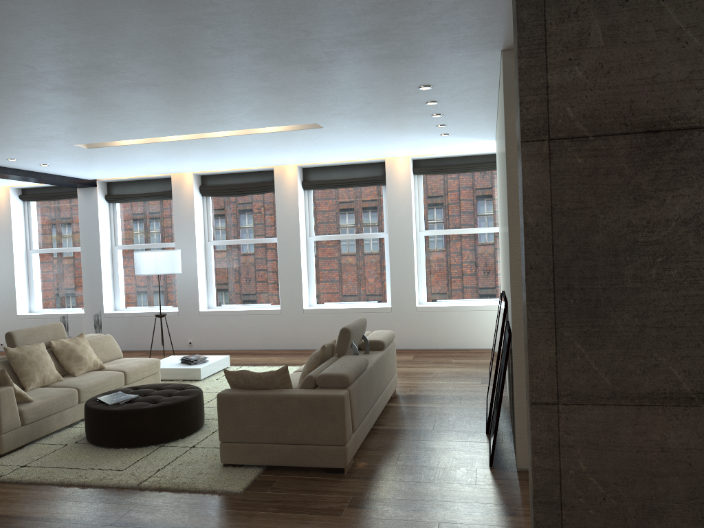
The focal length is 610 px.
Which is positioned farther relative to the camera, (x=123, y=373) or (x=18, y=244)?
(x=18, y=244)

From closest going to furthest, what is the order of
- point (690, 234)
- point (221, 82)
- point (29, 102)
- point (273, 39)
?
point (690, 234) < point (273, 39) < point (221, 82) < point (29, 102)

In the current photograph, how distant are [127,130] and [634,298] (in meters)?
5.70

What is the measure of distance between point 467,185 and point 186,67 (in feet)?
19.9

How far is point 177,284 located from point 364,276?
3198 mm

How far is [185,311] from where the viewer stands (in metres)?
10.4

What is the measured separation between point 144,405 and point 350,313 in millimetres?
4820

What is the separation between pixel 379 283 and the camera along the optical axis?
998 cm

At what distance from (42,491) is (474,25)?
4.34 m

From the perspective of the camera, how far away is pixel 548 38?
7.52 feet

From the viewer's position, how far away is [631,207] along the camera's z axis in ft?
7.39

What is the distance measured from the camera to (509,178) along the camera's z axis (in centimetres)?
432

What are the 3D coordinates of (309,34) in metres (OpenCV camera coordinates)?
(-0.27, -1.44, 3.82)

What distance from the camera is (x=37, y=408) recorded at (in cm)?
549

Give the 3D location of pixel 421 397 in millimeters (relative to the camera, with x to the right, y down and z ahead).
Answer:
(751, 1440, 6564)

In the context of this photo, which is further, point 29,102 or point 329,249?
point 329,249

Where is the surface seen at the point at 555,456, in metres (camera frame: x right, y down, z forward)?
(0.78, 0.74, 2.35)

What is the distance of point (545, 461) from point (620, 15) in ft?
5.56

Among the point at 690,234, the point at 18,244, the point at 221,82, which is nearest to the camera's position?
the point at 690,234

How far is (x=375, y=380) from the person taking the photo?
5.62m

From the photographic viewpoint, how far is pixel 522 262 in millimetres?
2480

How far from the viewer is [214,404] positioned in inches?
258

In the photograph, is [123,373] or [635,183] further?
[123,373]
